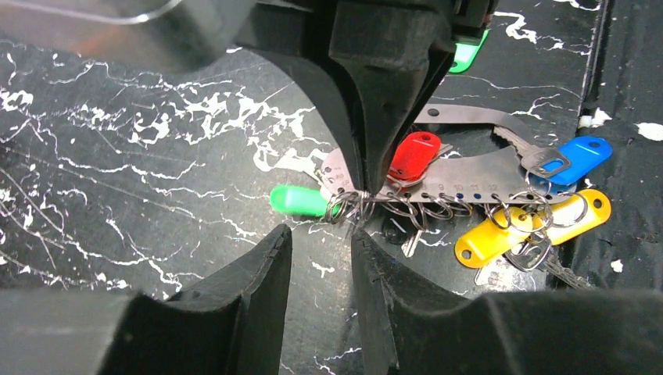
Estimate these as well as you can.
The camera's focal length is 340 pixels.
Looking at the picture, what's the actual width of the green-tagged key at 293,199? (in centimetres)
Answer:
1.8 cm
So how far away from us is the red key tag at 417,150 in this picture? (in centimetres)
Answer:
20.0 cm
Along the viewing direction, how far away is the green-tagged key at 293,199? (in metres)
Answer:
0.225 m
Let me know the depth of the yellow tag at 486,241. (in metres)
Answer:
0.205 m
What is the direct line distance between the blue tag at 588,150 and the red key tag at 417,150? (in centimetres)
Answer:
9.8 cm
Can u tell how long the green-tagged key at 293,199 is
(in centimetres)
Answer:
4.0 cm
